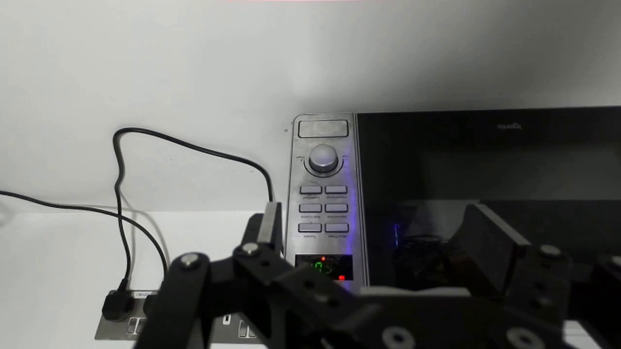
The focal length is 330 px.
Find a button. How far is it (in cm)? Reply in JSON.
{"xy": [333, 207], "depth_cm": 34.3}
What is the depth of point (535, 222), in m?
0.327
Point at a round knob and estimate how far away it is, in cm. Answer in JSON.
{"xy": [324, 159], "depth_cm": 36.5}
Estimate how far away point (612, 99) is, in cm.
40.0
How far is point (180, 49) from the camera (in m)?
0.359
